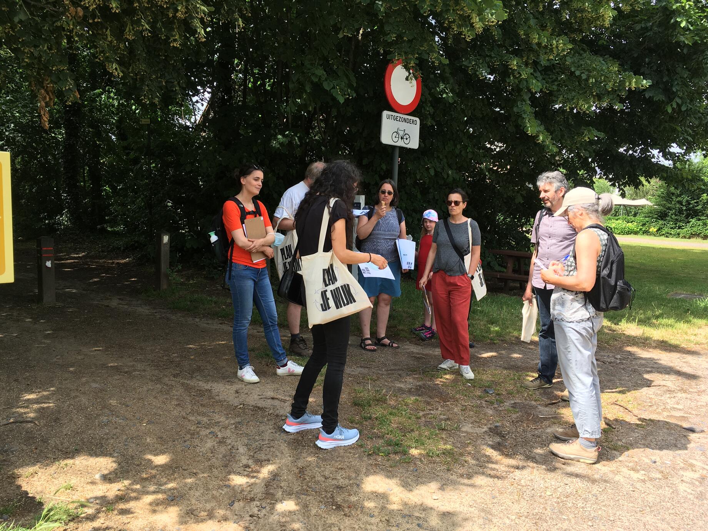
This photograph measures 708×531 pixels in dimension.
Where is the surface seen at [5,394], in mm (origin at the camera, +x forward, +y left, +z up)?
(4316, 2689, -998)

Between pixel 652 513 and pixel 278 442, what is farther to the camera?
pixel 278 442

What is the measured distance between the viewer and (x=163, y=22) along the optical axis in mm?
5477

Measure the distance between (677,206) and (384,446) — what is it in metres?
42.2

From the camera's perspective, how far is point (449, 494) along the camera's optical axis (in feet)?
10.5

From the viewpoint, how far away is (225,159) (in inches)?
363

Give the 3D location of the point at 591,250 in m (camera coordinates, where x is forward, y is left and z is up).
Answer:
(3.51, -1.49, 0.09)

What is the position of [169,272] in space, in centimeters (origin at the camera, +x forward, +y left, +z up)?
(996, 329, -13)

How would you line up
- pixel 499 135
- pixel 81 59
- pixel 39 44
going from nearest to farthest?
pixel 39 44, pixel 499 135, pixel 81 59

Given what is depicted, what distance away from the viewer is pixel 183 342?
6.18 m

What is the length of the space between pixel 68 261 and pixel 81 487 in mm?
11570

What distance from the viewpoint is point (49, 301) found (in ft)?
25.8

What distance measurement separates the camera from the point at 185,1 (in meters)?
4.82

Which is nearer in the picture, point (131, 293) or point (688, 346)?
point (688, 346)

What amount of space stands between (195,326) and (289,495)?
13.8 feet

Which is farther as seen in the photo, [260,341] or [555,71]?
[555,71]

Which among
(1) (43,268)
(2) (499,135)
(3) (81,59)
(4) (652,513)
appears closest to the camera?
(4) (652,513)

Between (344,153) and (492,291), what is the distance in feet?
12.6

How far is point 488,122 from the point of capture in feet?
32.2

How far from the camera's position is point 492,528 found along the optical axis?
2.87 metres

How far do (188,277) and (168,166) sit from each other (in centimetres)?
299

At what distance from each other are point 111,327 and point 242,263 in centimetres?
299

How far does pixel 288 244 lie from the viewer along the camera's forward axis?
5.40m
